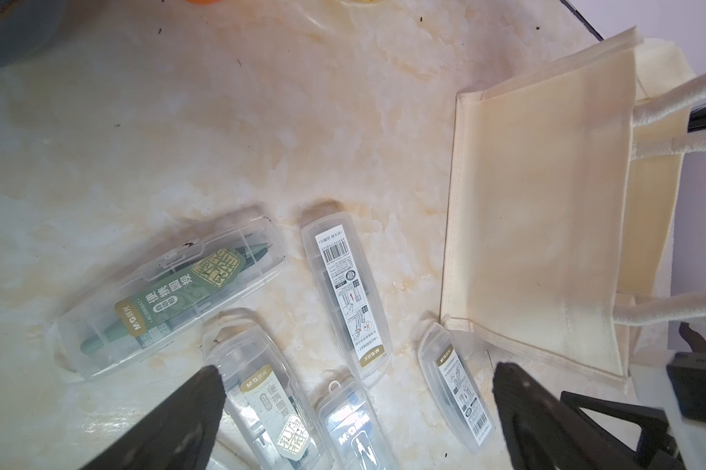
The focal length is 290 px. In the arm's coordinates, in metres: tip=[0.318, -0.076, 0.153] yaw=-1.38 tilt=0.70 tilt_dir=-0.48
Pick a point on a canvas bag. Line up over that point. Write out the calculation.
Canvas bag: pixel (573, 140)
Where the gripper would land: (270, 303)
Error right in the picture: about 0.207 m
Error up in the picture: about 0.116 m
Picture right, in the arm's axes = (cos(yaw), sin(yaw)) = (cos(-1.38), sin(-1.38)) = (0.190, -0.982)
Picture up, in the arm's axes = (-sin(yaw), cos(yaw)) = (0.982, 0.190)
Move = error right * picture right + error up * picture up = 0.207 * (0.190, -0.982) + 0.116 * (0.982, 0.190) = (0.153, -0.181) m
Target = tip + move = (0.318, -0.076) + (0.153, -0.181) = (0.471, -0.257) m
Length of the move = sqrt(0.153^2 + (-0.181)^2) = 0.237 m
Lined up before the move (within 0.02 m)? 0.237 >= 0.02, so no
